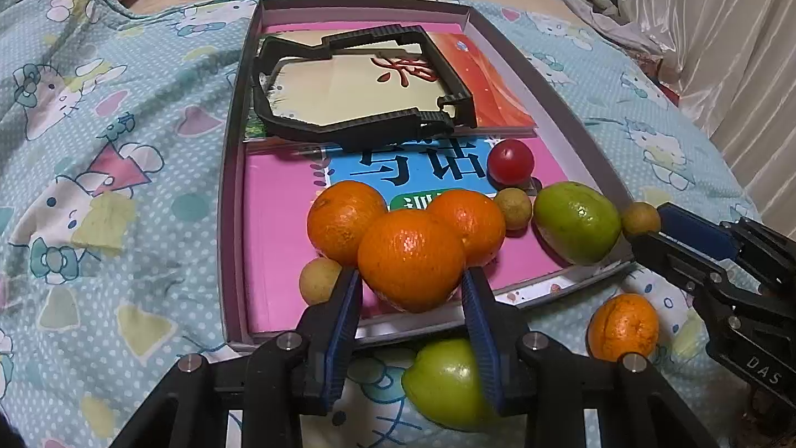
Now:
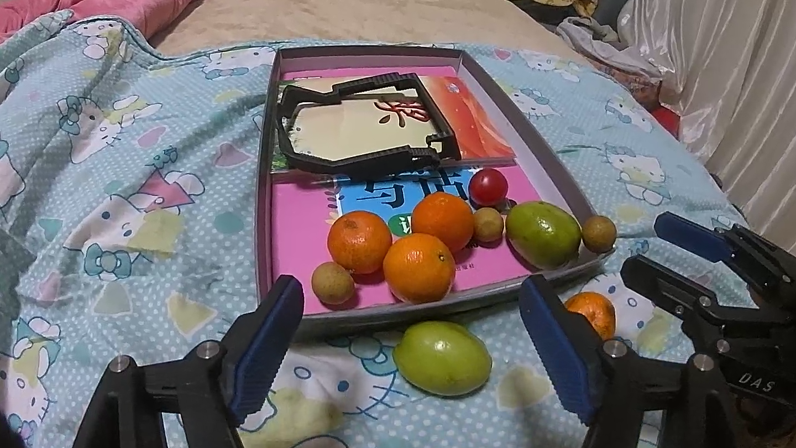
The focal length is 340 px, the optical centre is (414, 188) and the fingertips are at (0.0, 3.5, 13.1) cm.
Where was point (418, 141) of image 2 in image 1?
[426, 103]
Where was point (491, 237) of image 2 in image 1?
[517, 225]
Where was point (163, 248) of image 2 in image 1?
[111, 243]
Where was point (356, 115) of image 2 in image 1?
[349, 73]
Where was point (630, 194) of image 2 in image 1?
[657, 177]
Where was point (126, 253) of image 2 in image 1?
[71, 249]
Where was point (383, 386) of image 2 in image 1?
[390, 417]
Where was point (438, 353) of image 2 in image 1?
[458, 376]
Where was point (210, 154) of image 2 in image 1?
[173, 119]
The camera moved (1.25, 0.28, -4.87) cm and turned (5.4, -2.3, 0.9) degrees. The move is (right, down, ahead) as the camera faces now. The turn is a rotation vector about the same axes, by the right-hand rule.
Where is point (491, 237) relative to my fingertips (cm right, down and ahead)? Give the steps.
Same point in image 1: (517, 225)
Lens distortion: small
Without the rotation = (517, 225) rotated by (-5.4, 2.3, -0.9) degrees = (535, 257)
Shift in x = 535 - 491 = 44 px
Pixels from centre = 535 - 414 = 121 px
Depth = (focal length × move right - pixels from centre × move ahead) / shift = (340 × 1.25 - 121 × (-4.87)) / 44 = (425 - (-589.27)) / 44 = 1014.27 / 44 = 23.1 cm
Right of the camera = (x - centre x) × depth / focal length = (491 - 414) × 23.1 / 340 = 5.2 cm
Down from the camera = (y - centre y) × depth / focal length = (237 - 188) × 23.1 / 340 = 3.3 cm
Offset = (right, down, depth) - fingertips = (5.2, 3.3, 23.1) - (0.0, 3.5, 13.1) = (5.2, -0.2, 10.0) cm
If I closed now, would that point be between the fingertips? no
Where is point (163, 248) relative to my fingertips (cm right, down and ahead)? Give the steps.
Same point in image 1: (111, 243)
Lens distortion: too large to triangulate
Depth ≈ 16.8 cm
Right of the camera ≈ -15.7 cm
Down from the camera ≈ 3.8 cm
Offset = (right, down, depth) - fingertips = (-15.7, 3.8, 16.8) - (0.0, 3.5, 13.1) = (-15.7, 0.3, 3.7) cm
If I closed now, would that point be between the fingertips? no
